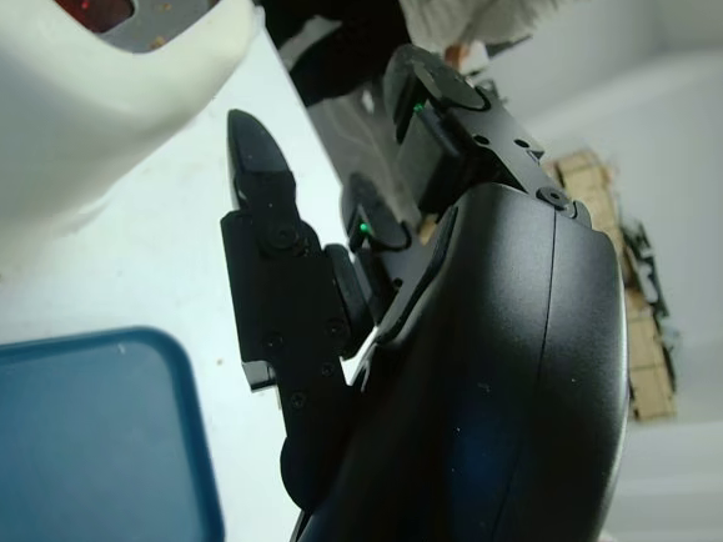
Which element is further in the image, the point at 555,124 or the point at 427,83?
the point at 555,124

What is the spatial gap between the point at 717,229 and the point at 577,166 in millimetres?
1063

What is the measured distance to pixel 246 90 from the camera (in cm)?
43.1

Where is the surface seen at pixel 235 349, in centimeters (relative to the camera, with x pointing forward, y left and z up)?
(30.7, 10.3, -6.4)

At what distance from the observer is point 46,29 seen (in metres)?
0.078

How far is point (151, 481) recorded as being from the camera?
21.7cm

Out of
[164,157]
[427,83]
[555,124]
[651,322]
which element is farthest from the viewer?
[555,124]

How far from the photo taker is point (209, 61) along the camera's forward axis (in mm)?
121

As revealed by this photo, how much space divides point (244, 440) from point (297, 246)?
0.254m

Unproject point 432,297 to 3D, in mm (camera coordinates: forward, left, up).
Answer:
(65, -12, -5)

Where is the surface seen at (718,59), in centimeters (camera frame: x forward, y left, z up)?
(261.2, -256.7, 152.2)

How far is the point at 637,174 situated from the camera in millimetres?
2913

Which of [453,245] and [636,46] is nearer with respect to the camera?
[453,245]

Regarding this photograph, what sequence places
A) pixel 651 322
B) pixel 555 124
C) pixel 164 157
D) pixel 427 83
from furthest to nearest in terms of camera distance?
pixel 555 124
pixel 651 322
pixel 164 157
pixel 427 83

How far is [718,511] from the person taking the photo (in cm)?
282.0

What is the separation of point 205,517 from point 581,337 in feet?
0.865

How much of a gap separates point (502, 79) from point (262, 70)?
143.26 inches

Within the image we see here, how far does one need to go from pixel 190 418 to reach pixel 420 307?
235 millimetres

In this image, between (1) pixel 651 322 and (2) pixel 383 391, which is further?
(1) pixel 651 322

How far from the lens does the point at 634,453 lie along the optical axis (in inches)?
120.91

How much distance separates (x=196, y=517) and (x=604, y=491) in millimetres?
257

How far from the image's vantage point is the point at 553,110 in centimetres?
326.1

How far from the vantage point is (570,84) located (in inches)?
125.88
